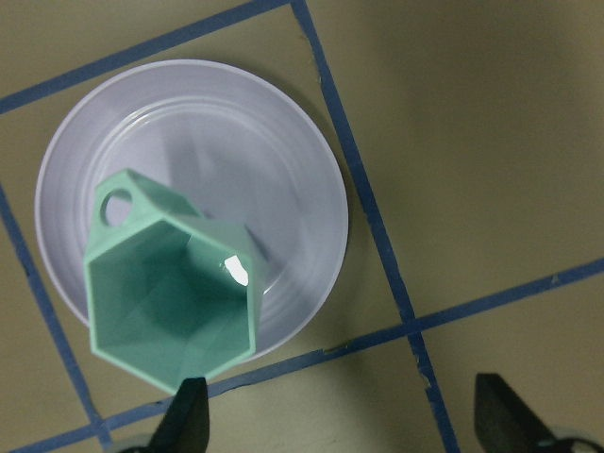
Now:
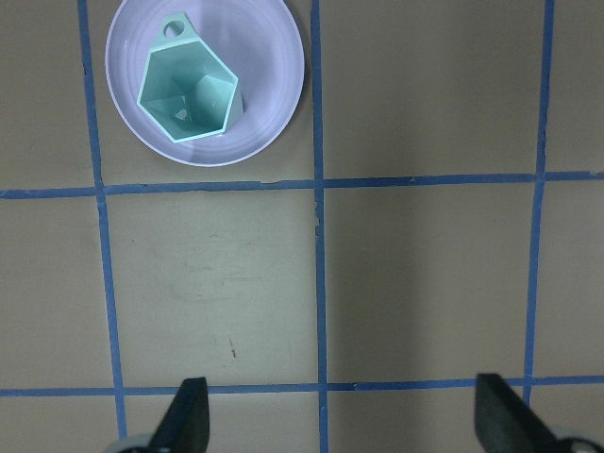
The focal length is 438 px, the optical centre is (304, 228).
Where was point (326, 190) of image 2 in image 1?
[424, 333]
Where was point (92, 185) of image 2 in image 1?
[87, 423]
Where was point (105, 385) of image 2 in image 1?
out of view
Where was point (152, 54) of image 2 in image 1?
[92, 263]
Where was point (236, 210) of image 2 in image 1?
[300, 401]
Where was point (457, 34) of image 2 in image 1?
[559, 39]
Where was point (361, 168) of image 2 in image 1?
[470, 285]
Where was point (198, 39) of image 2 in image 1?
[160, 215]
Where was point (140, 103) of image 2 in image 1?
[97, 348]
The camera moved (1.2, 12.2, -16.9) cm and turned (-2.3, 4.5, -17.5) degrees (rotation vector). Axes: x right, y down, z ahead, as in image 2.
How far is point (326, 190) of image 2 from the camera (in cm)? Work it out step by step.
Same point in image 1: (424, 333)
Lens distortion: small
With the camera's turn undone = (424, 333) rotated by (2.3, -4.5, 17.5) degrees = (354, 339)
Parallax in y = 339 - 190 = 149 px
Pixels from centre = 339 - 228 = 111 px
Depth = (focal length * move down - pixels from centre * move ahead) / parallax = (438 * 12.2 - 111 * (-16.9)) / 149 = (5343.6 - (-1875.9)) / 149 = 7219.5 / 149 = 48.5 cm
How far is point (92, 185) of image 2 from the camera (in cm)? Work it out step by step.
Same point in image 1: (87, 423)
Lens distortion: small
With the camera's turn undone = (87, 423) rotated by (2.3, -4.5, 17.5) degrees = (-2, 330)
Parallax in y = 330 - 185 = 145 px
Pixels from centre = 330 - 228 = 102 px
Depth = (focal length * move down - pixels from centre * move ahead) / parallax = (438 * 12.2 - 102 * (-16.9)) / 145 = (5343.6 - (-1723.8)) / 145 = 7067.4 / 145 = 48.7 cm
